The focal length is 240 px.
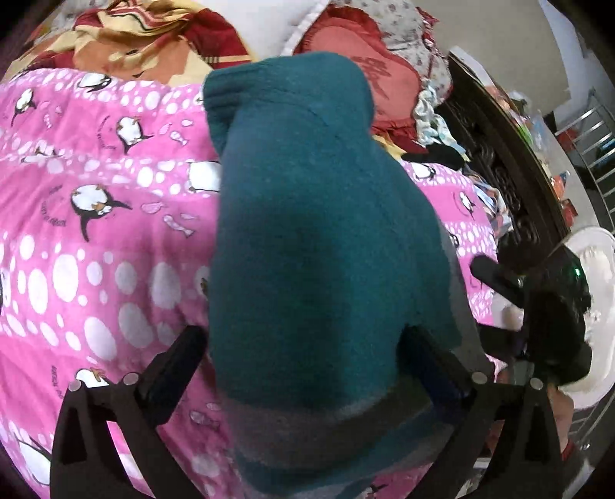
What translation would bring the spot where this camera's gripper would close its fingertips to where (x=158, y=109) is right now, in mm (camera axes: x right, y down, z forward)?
(-167, -203, 60)

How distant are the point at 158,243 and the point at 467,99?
3.722 feet

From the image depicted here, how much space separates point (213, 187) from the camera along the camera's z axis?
17.8 centimetres

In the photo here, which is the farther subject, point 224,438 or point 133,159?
point 133,159

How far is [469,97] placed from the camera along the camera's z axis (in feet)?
2.076

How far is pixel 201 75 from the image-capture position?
0.242m

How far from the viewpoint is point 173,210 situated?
0.457 ft

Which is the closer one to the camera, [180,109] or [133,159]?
[133,159]

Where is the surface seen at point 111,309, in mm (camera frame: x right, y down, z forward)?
(-94, 25, 84)

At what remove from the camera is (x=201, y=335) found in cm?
10.0

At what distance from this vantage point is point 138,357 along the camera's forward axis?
0.090 metres

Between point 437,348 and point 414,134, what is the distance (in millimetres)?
628

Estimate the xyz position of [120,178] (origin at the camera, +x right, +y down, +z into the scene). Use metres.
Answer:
(-0.152, -0.065, 0.142)

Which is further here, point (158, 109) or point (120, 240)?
point (158, 109)

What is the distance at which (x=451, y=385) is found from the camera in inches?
2.40

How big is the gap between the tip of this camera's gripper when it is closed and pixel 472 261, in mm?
118

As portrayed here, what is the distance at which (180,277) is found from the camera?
109 millimetres

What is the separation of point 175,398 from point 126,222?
101mm

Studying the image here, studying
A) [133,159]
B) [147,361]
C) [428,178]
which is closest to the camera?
[147,361]

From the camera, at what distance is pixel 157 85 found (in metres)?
0.182

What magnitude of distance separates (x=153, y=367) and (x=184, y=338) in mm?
24

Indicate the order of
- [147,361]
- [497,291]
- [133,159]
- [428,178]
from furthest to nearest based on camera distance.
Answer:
[428,178], [133,159], [497,291], [147,361]

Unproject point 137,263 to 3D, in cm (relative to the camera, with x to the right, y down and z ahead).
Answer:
(-8.7, 0.3, 9.9)

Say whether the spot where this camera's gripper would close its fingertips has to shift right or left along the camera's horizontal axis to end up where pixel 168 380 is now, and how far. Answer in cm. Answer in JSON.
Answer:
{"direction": "left", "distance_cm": 5.1}

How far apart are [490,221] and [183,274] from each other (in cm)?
63.8

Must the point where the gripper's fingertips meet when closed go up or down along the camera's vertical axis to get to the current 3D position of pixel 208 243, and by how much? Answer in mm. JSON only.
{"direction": "up", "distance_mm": 43}

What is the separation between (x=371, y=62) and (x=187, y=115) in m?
0.490
